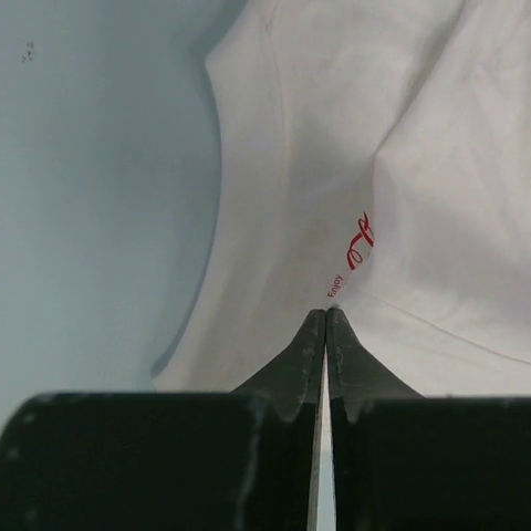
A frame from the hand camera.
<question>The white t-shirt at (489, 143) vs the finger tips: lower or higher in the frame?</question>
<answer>Higher</answer>
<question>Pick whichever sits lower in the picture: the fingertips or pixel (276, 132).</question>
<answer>The fingertips</answer>
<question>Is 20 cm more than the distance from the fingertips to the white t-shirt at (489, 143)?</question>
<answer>Yes</answer>
